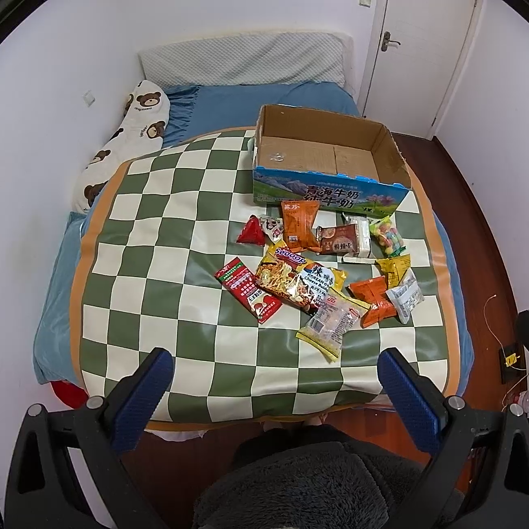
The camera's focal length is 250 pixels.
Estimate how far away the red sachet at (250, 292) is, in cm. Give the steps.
Actual size ≈ 13.4 cm
Edge pixels: (224, 265), (272, 315)
Size in the image = √((272 - 224)² + (315 - 265)²) = 69 px
Distance = focal length · actual size / size in the image = 250 · 13.4 / 69 = 48.6 cm
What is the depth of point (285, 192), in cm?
47.2
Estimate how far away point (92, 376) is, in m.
0.388
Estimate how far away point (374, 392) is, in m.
0.387
